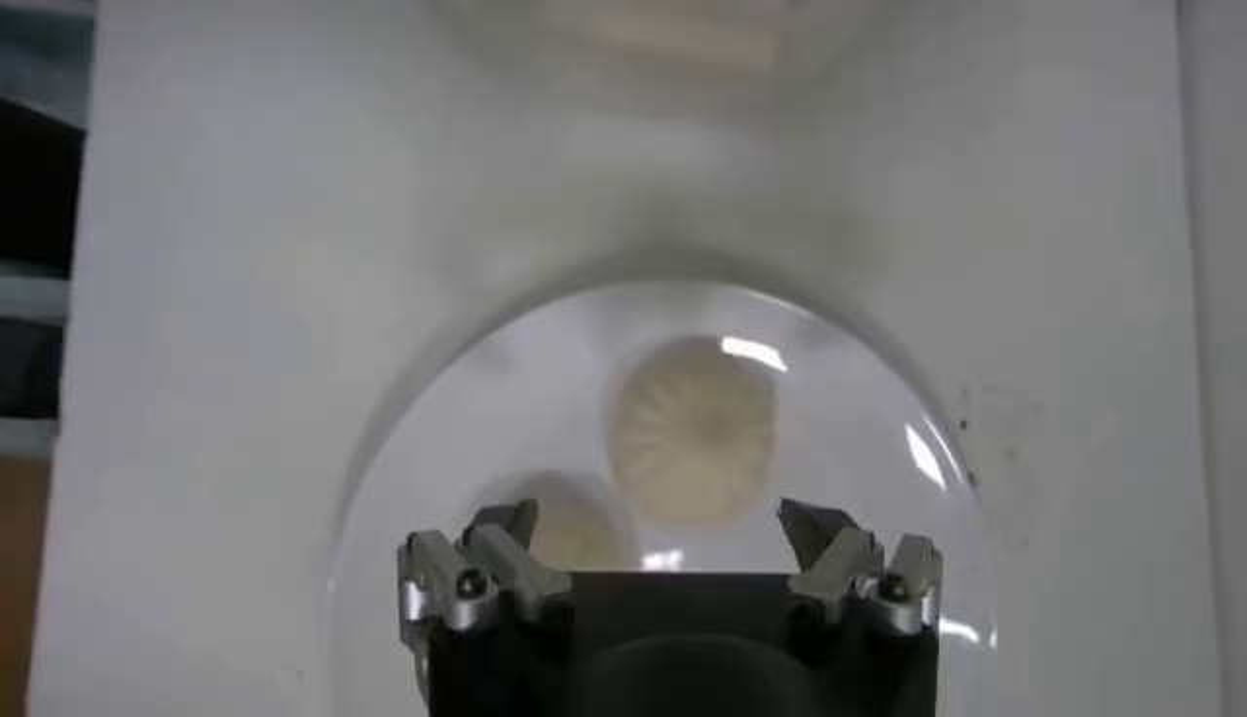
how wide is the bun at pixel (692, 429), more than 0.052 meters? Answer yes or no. Yes
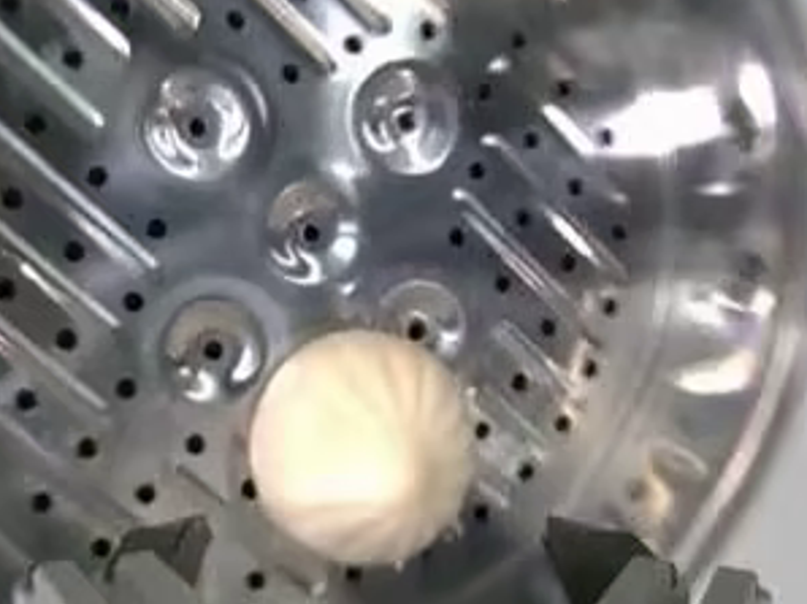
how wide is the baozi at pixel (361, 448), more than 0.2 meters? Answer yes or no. No
